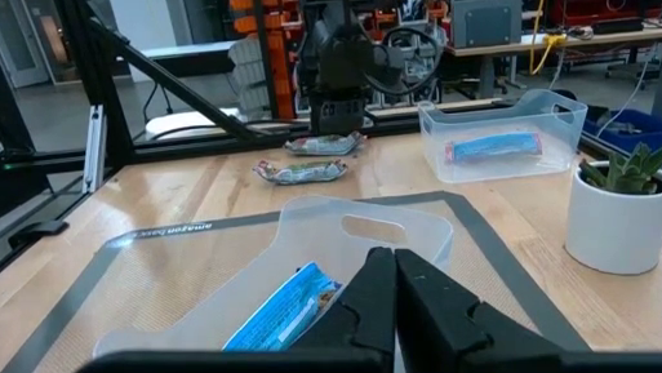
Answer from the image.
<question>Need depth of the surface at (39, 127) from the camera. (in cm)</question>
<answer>352.3 centimeters</answer>
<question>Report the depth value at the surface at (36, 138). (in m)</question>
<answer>3.207 meters</answer>
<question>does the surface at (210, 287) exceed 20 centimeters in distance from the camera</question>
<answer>Yes</answer>
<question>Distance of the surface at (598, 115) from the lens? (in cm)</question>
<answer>292.6 centimeters</answer>
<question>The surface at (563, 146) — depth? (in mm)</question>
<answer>527 millimeters</answer>
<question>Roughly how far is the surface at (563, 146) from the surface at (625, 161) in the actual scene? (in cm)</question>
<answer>21.0 centimeters</answer>
